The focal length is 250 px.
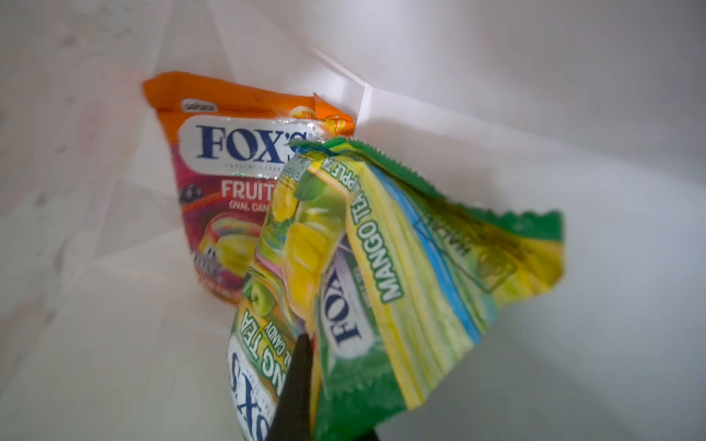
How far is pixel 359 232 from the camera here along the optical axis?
76 mm

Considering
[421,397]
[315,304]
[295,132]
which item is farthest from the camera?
[295,132]

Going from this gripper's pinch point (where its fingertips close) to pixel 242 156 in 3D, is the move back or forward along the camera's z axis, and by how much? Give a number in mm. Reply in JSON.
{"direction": "forward", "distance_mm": 46}

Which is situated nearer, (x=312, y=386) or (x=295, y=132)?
(x=312, y=386)

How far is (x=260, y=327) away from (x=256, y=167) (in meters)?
0.082

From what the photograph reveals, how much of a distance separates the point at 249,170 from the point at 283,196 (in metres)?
0.041

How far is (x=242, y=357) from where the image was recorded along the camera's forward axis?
4.16 inches

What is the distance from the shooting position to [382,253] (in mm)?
70

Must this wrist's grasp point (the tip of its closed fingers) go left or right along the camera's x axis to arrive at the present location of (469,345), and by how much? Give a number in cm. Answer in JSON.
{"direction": "right", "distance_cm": 3.2}

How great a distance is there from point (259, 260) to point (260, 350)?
37 millimetres

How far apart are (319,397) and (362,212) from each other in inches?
1.92

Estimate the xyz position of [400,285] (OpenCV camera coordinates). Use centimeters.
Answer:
(1.6, 1.6, 6.5)

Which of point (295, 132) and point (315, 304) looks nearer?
point (315, 304)

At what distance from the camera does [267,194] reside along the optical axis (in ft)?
0.482

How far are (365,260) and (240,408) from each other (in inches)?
3.20

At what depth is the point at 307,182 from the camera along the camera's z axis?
10.3cm

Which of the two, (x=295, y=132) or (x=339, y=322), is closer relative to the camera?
(x=339, y=322)

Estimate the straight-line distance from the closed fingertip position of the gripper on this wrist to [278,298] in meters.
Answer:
0.034

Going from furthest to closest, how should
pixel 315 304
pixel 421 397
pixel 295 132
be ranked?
pixel 295 132 > pixel 315 304 > pixel 421 397

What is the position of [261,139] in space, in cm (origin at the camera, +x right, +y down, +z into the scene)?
(-4.2, -4.3, 13.6)

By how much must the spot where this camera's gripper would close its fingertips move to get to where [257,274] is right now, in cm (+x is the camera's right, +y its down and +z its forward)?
(-3.7, -2.7, 2.4)

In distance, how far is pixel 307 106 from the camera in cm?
13.3

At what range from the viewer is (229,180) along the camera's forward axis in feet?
0.479

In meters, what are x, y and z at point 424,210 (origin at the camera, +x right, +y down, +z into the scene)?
(0.026, -0.003, 0.075)

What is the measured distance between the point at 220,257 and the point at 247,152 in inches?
2.78

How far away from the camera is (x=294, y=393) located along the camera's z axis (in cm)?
6.3

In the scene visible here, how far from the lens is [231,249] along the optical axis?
163 millimetres
